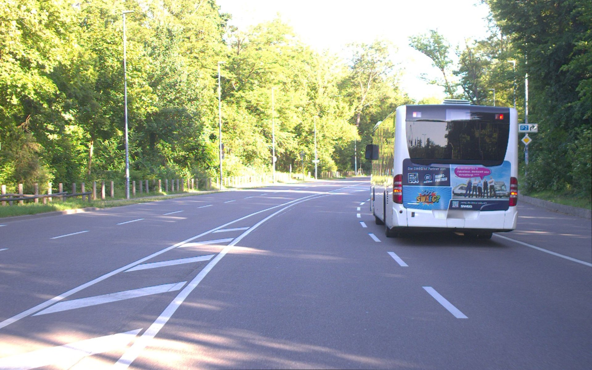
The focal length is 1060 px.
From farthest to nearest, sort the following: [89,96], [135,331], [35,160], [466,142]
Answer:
[89,96], [35,160], [466,142], [135,331]

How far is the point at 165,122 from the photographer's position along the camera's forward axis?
7169cm

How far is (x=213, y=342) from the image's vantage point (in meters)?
9.70

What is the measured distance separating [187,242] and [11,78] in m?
18.1

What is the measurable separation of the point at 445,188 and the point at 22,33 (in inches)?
751

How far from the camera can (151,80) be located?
58.9 meters

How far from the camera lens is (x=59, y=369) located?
27.1ft

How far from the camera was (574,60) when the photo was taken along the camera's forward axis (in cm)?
4565

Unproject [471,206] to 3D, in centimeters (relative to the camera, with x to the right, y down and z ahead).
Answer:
(346, 49, 2060)

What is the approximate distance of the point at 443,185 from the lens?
20604 millimetres

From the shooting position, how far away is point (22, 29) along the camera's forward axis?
114 feet

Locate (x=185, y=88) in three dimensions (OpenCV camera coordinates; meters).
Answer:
(-7.30, -6.14, 70.74)

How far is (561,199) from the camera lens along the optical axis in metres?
48.5

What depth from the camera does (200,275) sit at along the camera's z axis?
15838 mm

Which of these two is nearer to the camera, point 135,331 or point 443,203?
point 135,331

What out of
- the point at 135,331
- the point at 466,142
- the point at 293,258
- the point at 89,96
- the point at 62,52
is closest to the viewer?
the point at 135,331

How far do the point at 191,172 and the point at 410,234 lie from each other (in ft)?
180

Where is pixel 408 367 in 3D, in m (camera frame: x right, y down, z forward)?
(0.91, 1.49, 8.47)

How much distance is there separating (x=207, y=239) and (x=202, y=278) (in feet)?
28.4

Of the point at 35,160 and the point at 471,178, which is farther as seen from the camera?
the point at 35,160

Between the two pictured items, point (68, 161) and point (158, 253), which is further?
point (68, 161)

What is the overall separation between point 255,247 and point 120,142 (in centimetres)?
4858

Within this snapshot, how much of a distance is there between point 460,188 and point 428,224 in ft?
3.04
